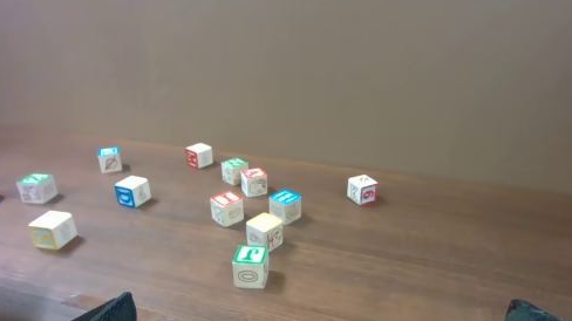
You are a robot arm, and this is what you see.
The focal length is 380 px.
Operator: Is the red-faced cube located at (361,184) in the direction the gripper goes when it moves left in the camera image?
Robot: no
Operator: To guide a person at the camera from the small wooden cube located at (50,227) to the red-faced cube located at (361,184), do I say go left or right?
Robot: right
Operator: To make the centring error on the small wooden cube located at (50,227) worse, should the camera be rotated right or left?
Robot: right
